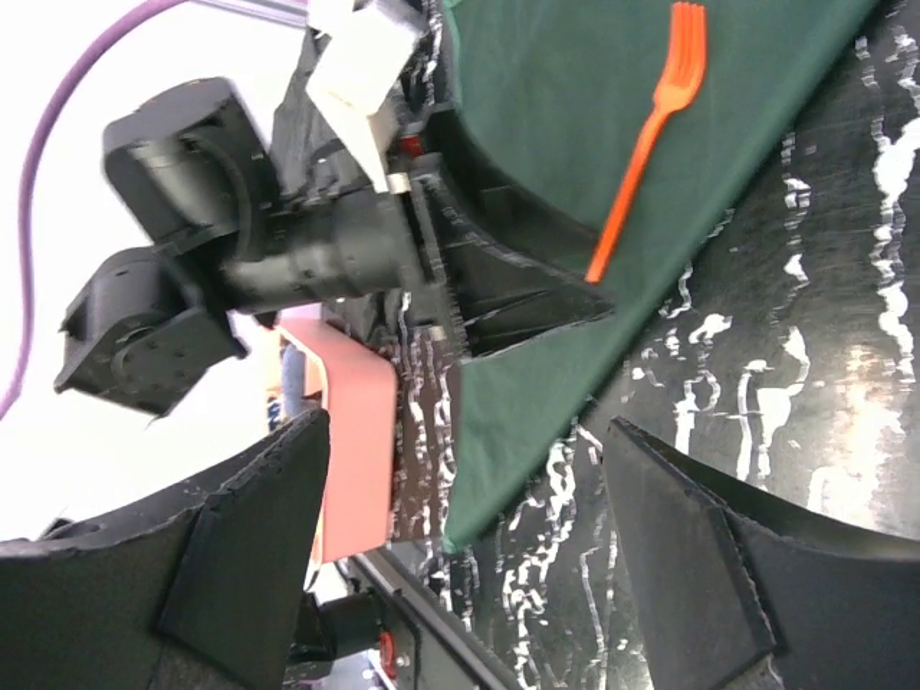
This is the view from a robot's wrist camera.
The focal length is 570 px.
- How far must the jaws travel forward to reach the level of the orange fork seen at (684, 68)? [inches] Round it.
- 8 in
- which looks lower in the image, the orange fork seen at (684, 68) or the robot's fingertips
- The robot's fingertips
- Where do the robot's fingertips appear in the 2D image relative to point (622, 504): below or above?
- Above
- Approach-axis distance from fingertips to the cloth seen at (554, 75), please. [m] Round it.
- 0.30 m
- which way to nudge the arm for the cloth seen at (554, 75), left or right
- Right
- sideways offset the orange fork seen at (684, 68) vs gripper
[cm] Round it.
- 11 cm right
